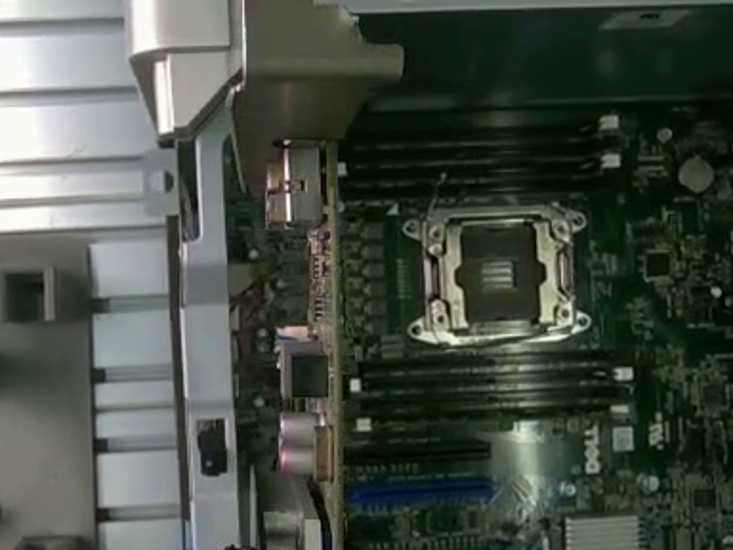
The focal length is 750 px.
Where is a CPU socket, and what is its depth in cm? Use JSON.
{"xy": [497, 264], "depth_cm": 41.2}
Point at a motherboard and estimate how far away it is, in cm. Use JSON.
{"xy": [543, 413], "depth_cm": 41.6}
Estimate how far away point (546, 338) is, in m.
0.415
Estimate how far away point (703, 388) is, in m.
0.420
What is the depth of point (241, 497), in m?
0.268
